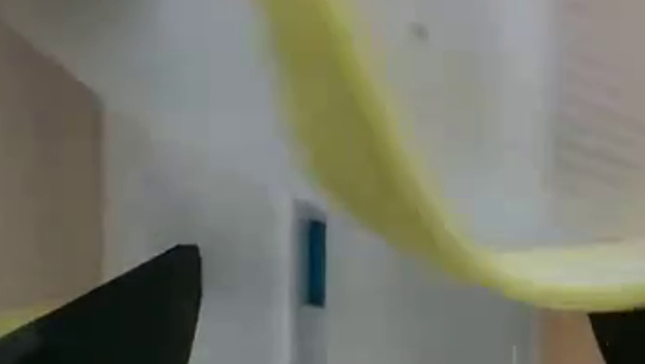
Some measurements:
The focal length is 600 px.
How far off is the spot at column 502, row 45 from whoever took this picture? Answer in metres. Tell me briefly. Somewhere near 0.137 m.
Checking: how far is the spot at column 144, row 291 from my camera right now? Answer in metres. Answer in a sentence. I'd say 0.086 m.
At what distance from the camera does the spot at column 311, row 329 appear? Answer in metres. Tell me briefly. Estimated at 0.142 m.
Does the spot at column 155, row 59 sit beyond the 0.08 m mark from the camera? Yes
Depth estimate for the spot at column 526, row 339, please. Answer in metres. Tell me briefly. Around 0.138 m.
